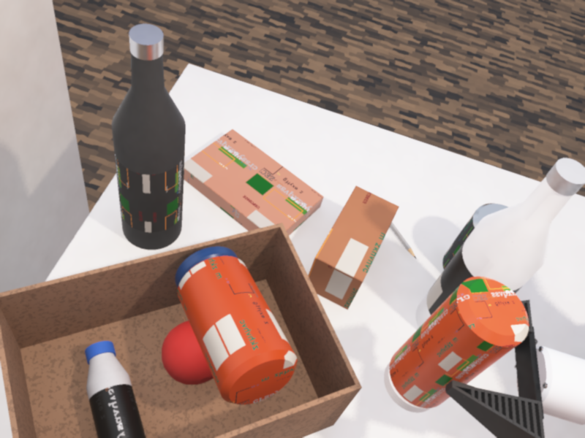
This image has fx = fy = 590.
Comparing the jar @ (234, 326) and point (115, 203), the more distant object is point (115, 203).
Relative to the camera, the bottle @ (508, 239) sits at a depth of 57.7 cm.
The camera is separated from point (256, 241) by 66.0 cm.
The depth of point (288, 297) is 68.3 cm.
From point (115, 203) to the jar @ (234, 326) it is 32.3 cm.
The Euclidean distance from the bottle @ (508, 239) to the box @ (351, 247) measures 19.6 cm.
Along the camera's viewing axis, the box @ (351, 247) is 71.3 cm out.
